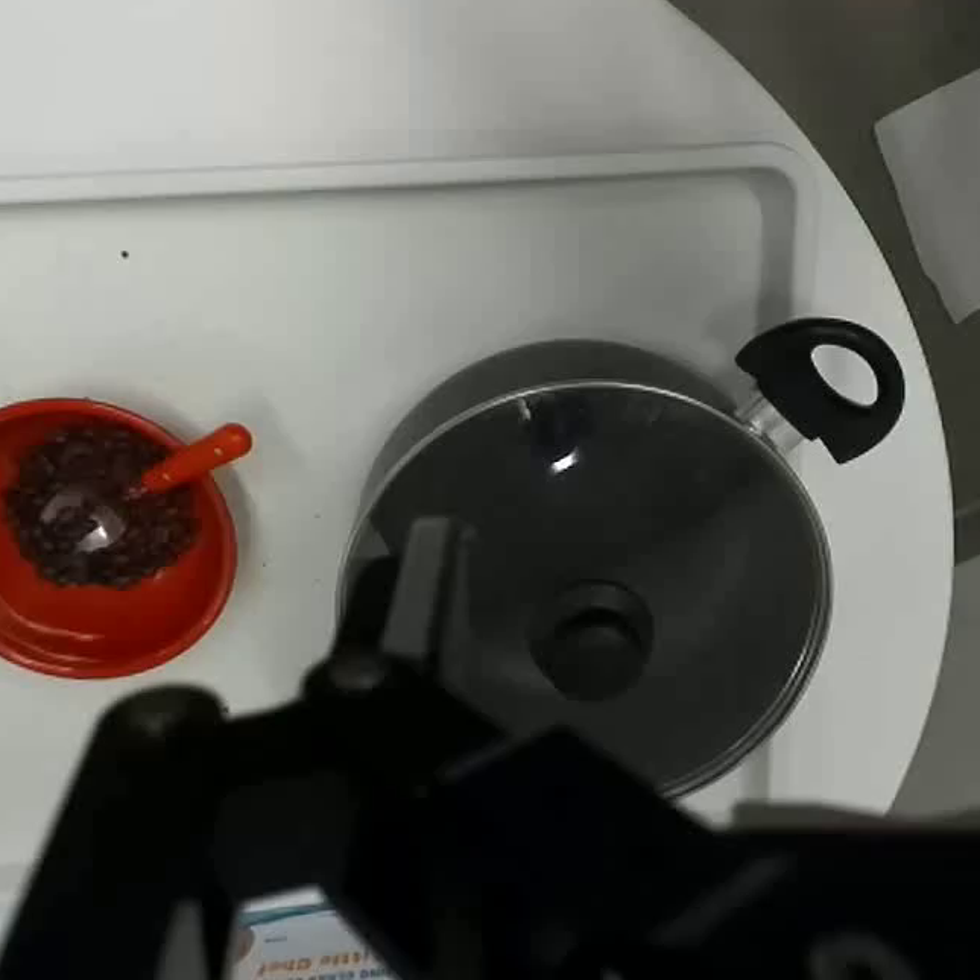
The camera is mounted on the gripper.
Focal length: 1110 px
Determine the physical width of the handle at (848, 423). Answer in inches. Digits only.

3.0

